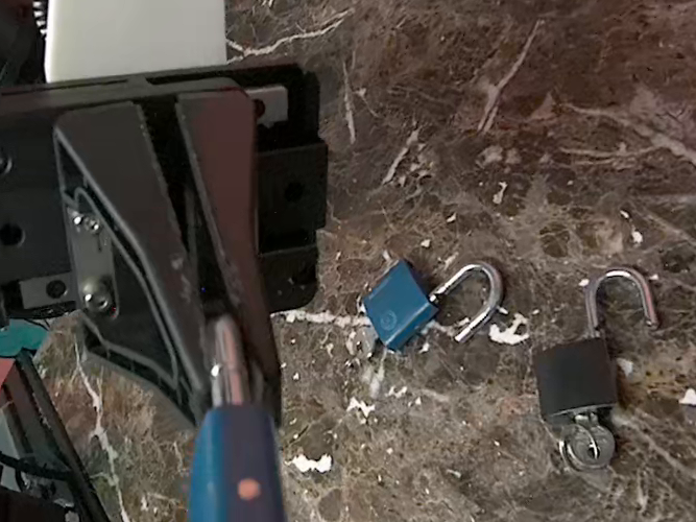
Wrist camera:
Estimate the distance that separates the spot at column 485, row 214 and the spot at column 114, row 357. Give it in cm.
27.0 centimeters
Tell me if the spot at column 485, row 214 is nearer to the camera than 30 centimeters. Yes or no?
no
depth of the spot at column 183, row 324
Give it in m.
0.129 meters
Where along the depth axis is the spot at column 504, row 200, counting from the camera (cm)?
39.2 centimeters
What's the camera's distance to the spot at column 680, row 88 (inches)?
13.7 inches
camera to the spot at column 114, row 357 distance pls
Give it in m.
0.167 meters
